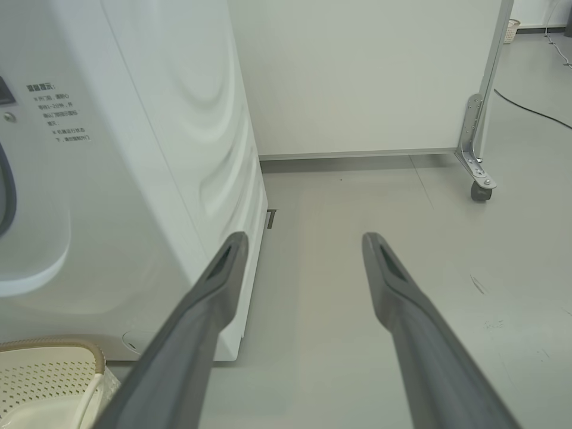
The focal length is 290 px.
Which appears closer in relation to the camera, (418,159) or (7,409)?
(7,409)

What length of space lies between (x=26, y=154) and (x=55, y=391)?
42.7cm

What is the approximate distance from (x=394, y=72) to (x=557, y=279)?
593mm

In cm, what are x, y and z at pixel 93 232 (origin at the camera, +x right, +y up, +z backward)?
(-19.4, -1.8, -29.1)

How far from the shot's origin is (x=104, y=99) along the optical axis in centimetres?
22.1

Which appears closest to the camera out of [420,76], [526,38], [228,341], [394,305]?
[394,305]

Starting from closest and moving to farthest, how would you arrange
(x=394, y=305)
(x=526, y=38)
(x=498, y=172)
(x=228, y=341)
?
1. (x=394, y=305)
2. (x=228, y=341)
3. (x=498, y=172)
4. (x=526, y=38)

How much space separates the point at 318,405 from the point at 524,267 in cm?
51.3

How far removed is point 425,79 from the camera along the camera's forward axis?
2.447ft

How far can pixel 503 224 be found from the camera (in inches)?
27.05

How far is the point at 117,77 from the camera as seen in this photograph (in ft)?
0.780

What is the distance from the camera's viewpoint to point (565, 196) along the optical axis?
0.738 meters

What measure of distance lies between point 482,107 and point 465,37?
189 mm

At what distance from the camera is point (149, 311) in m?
0.380

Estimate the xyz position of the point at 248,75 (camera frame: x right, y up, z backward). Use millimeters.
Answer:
(-97, 359, -777)

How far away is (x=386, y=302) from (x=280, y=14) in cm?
78.0

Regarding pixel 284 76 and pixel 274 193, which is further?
pixel 274 193

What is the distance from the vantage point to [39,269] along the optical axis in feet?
1.167

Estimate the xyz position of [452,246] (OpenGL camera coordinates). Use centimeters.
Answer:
(38.3, -7.4, -65.2)

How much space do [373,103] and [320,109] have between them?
14.4 cm

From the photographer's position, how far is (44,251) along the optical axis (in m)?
0.339

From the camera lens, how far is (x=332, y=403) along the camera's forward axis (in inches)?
16.75
